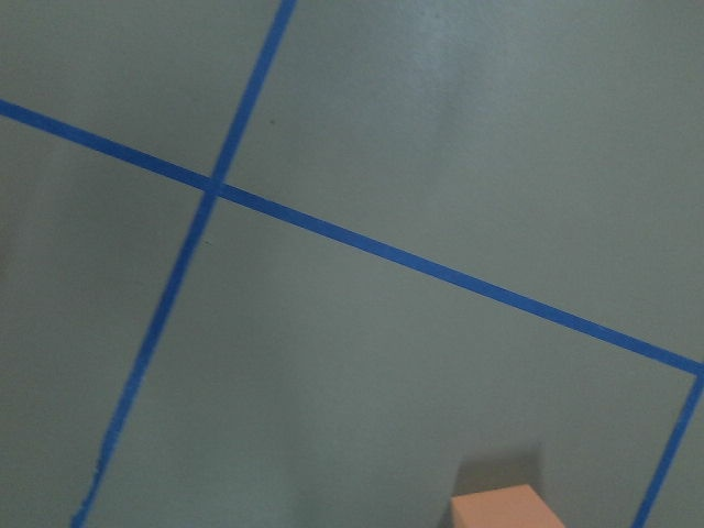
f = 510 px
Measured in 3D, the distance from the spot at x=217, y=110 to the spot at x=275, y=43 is 63 mm.
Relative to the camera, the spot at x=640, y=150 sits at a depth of 380 mm.
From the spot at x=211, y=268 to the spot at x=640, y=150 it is 329 mm.
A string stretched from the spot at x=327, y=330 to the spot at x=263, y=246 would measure 76 mm.
